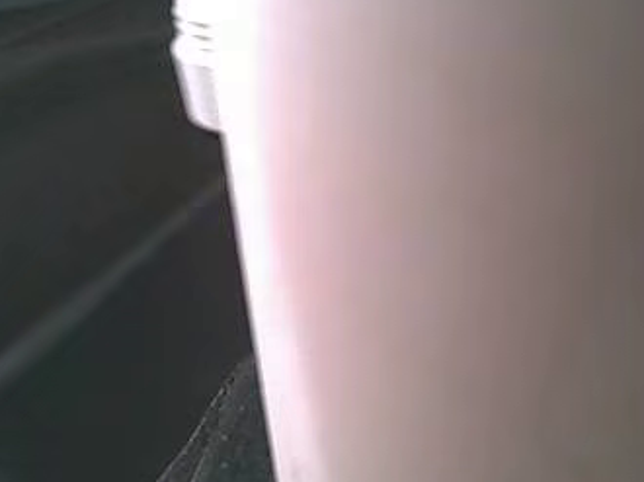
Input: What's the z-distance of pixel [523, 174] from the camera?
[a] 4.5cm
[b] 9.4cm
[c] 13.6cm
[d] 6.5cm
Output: [a] 4.5cm
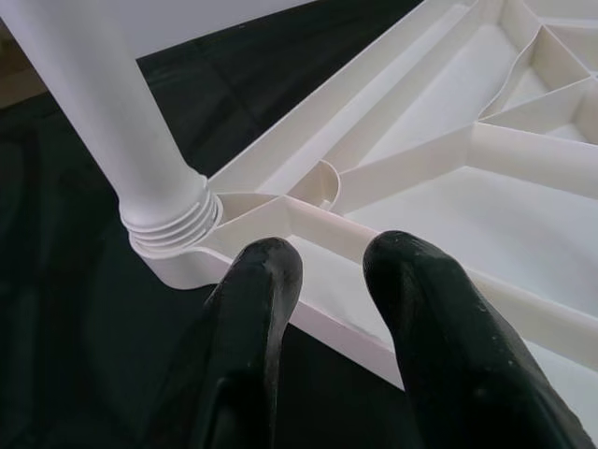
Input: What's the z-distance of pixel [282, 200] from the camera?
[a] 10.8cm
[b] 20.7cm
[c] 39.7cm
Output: [b] 20.7cm
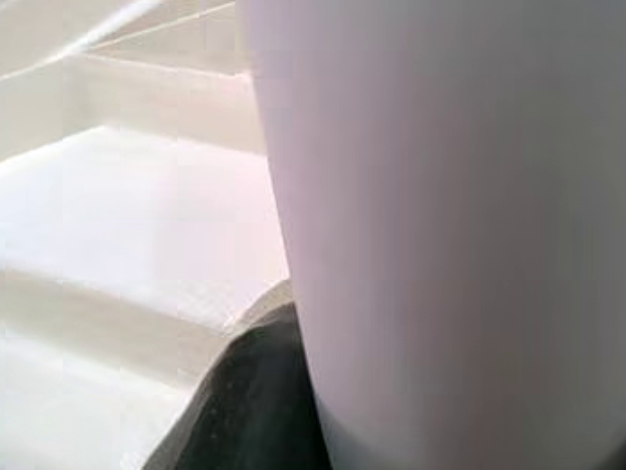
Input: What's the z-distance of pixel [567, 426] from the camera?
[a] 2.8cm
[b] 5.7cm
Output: [b] 5.7cm
